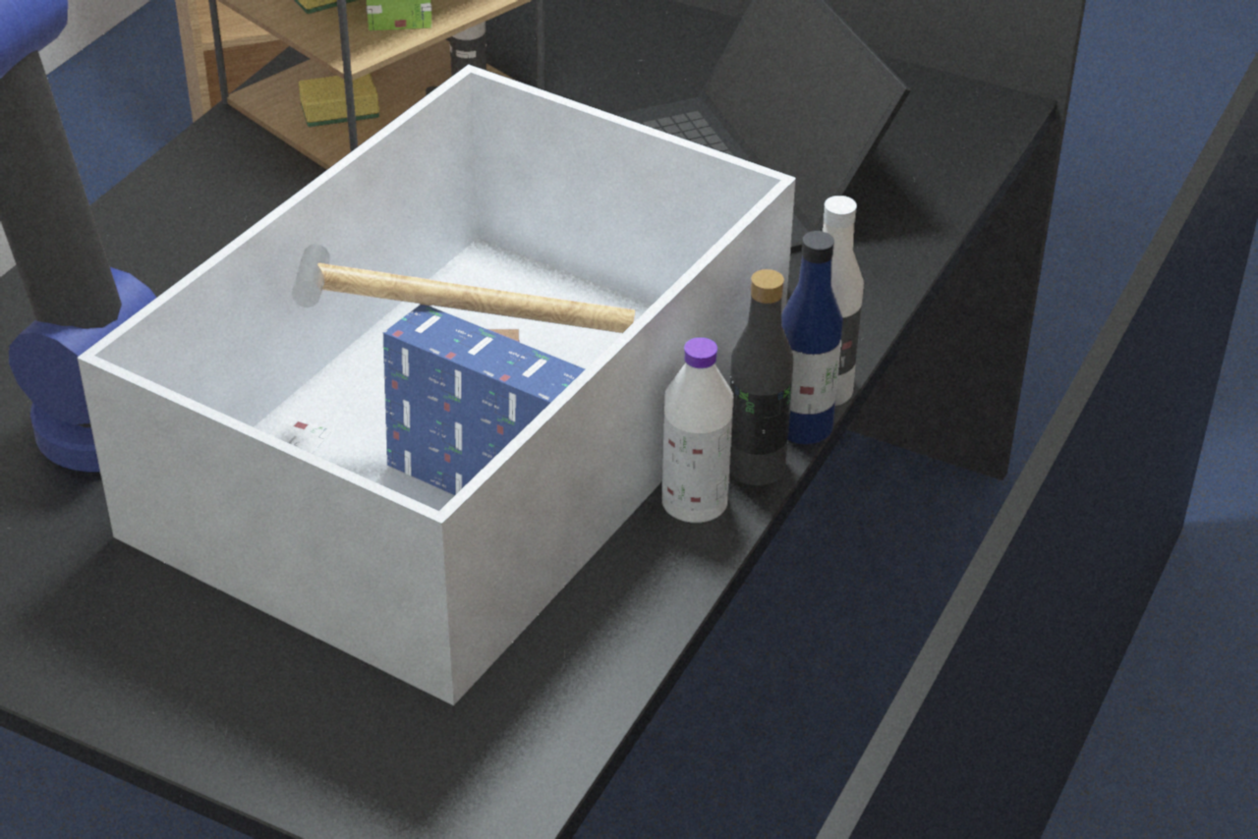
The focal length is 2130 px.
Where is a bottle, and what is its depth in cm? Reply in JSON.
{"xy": [761, 387], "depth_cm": 202.7}
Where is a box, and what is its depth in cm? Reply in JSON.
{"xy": [460, 395], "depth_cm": 200.3}
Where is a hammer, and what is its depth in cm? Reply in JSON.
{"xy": [448, 295], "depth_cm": 204.4}
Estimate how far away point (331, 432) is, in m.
2.157
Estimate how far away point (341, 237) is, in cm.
217.8
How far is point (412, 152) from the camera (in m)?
2.237
